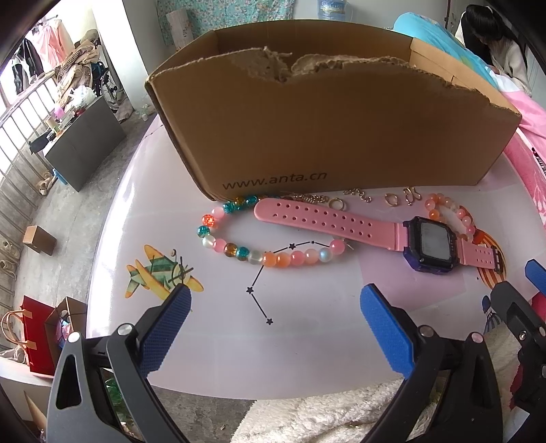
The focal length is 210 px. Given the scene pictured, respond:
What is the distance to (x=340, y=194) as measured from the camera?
16.5 cm

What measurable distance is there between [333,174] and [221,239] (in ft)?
0.32

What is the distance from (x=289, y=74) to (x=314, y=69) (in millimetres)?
12

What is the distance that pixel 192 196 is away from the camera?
0.587 feet

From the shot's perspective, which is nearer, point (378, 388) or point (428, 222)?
point (378, 388)

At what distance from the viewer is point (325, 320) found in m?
0.12

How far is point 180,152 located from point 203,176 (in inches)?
1.03

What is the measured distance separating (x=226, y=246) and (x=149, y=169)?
0.15 metres

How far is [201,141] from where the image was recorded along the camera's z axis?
112mm

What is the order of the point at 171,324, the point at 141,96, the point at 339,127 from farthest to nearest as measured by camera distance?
the point at 141,96
the point at 339,127
the point at 171,324

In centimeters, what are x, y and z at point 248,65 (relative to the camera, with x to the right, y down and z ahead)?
(-1.1, -7.4, 7.3)

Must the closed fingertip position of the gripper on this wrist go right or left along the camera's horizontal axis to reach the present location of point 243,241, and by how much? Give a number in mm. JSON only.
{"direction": "left", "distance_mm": 22}

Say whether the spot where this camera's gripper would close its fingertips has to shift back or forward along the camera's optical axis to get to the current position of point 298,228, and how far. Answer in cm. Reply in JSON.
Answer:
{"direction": "forward", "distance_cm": 2.4}

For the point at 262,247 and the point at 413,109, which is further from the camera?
the point at 262,247

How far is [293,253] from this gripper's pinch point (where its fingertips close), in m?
0.03

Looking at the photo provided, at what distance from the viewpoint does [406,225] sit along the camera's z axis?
13.4cm

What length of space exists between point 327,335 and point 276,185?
11.1 centimetres

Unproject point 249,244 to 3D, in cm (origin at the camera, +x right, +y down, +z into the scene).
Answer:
(-1.7, 1.1, 15.2)

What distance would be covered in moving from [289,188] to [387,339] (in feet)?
0.41

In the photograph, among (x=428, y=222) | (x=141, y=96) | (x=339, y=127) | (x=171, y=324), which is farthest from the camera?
(x=141, y=96)

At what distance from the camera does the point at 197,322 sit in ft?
0.42

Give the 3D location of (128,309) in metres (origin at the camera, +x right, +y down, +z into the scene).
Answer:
(-0.118, 0.066, 0.133)

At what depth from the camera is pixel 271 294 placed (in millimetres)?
134

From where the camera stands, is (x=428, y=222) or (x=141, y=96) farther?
(x=141, y=96)

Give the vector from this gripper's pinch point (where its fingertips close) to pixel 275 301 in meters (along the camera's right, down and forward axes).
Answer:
(0.002, 0.012, 0.001)

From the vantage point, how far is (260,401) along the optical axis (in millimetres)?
100

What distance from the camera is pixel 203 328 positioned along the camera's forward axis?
125mm
